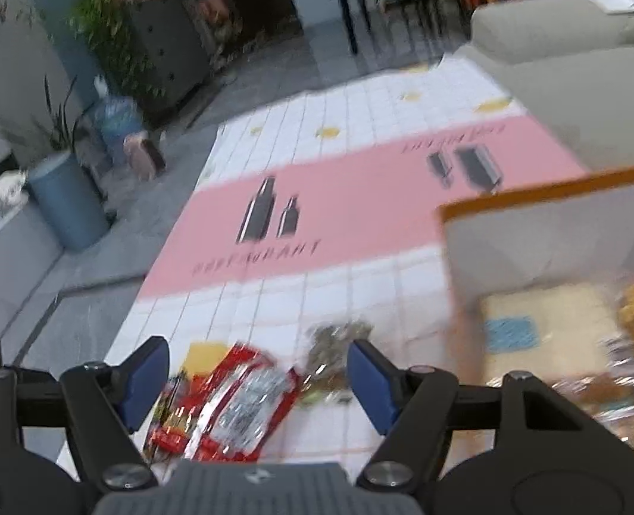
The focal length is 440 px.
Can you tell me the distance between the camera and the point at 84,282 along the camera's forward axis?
1.445 meters

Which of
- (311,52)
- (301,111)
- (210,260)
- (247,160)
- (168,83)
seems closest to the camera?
(210,260)

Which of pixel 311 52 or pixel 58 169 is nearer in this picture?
pixel 58 169

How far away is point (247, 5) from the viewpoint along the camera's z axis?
5.018 meters

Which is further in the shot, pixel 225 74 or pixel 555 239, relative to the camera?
pixel 225 74

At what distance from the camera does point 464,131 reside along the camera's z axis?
0.631m

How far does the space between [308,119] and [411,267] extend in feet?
1.757

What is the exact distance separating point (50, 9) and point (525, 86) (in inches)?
105.60

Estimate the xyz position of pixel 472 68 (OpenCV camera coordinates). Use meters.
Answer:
(0.344, -0.397, 0.860)

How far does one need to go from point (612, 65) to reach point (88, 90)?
271.3 cm

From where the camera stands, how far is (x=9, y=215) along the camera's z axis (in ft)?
4.820

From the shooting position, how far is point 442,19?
10.487 feet

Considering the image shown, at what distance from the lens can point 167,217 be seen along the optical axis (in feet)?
5.470

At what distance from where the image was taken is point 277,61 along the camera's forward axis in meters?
3.643

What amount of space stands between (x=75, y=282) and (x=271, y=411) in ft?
4.714

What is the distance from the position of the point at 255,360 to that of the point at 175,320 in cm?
15.6

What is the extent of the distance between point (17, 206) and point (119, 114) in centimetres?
107.3

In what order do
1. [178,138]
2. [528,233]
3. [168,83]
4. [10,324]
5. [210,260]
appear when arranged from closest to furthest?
[528,233] < [210,260] < [10,324] < [178,138] < [168,83]

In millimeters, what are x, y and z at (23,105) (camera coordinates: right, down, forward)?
(-1478, -779, 1823)

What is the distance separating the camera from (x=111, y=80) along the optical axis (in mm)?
2626

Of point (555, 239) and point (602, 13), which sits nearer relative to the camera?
point (555, 239)

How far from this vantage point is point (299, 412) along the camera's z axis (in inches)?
13.00

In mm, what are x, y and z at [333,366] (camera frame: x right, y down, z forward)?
(13, 82, 330)
